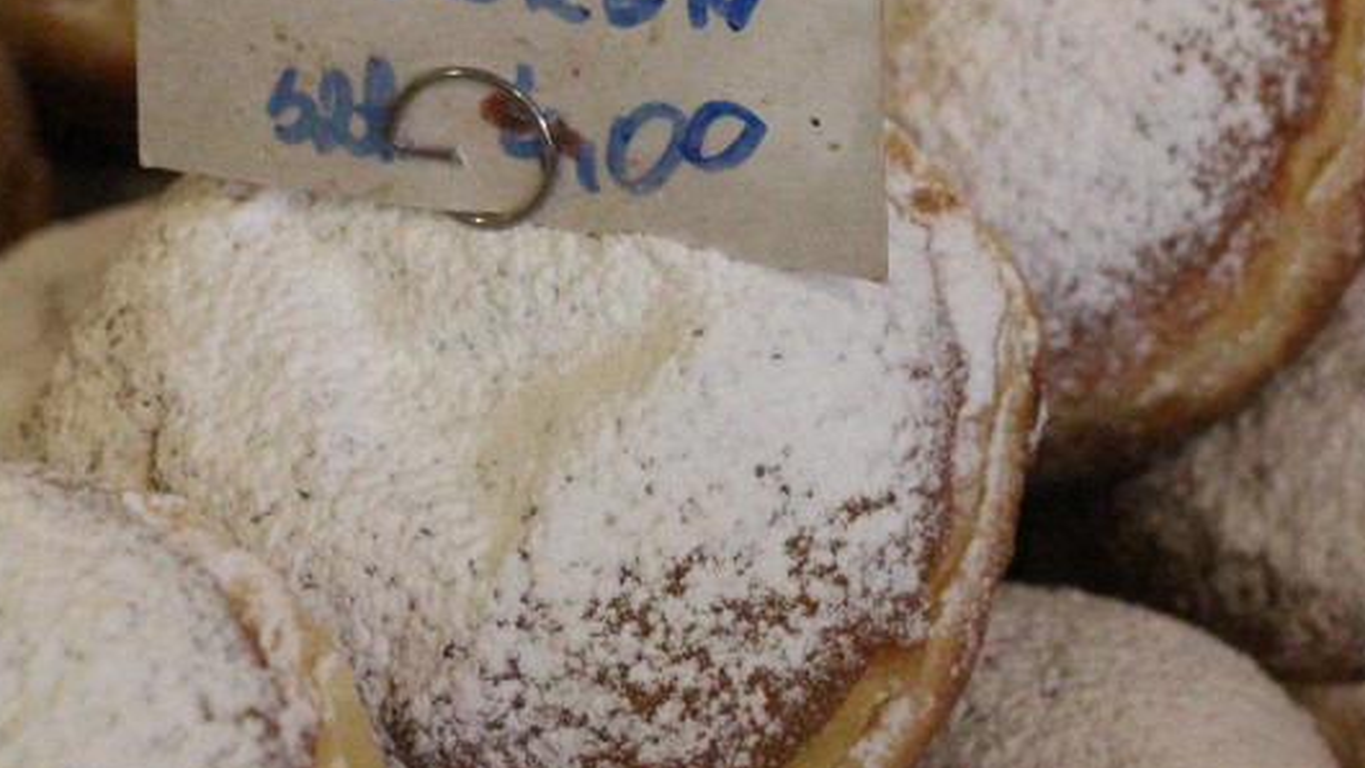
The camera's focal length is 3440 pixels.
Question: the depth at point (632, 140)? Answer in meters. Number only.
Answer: 0.329

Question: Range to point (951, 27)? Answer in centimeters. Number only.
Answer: 36.5

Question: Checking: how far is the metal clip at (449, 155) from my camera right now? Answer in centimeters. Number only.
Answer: 33.4

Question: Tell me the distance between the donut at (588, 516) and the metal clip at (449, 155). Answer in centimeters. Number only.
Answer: 3.9

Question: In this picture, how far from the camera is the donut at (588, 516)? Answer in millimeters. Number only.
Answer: 319

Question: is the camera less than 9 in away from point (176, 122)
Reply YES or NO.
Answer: NO

